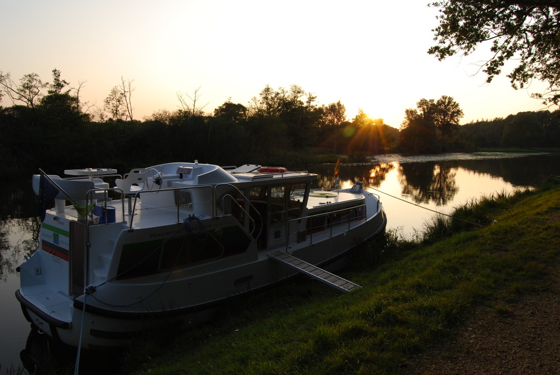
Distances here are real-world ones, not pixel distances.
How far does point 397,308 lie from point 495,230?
223 inches

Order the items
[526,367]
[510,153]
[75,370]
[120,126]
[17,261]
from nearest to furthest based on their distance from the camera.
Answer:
[526,367], [75,370], [17,261], [120,126], [510,153]

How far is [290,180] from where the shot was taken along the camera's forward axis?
8.22 m

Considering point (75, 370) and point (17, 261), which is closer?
point (75, 370)

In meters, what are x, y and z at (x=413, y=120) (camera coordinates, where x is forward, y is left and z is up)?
(72.44, -26.47, 13.32)

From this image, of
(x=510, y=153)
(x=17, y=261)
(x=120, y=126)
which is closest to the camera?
(x=17, y=261)

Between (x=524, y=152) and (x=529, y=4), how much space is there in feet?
248

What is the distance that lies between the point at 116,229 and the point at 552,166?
45500 millimetres

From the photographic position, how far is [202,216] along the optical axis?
6.71 metres

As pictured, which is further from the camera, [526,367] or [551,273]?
[551,273]

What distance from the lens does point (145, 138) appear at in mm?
35312

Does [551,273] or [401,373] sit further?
[551,273]

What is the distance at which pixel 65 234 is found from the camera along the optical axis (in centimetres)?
636

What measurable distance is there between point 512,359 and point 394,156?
62.0 meters

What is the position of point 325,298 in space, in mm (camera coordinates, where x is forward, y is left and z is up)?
(6879, -848, -2077)

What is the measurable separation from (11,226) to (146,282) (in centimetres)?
1115

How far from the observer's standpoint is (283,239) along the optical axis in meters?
8.40

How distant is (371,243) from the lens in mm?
10859

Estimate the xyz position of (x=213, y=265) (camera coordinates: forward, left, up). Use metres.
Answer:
(6.75, 1.24, -1.44)

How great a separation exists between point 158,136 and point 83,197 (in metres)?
30.7

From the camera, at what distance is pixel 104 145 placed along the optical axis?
1294 inches

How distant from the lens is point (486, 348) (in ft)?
12.5

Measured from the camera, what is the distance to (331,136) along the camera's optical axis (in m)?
72.2
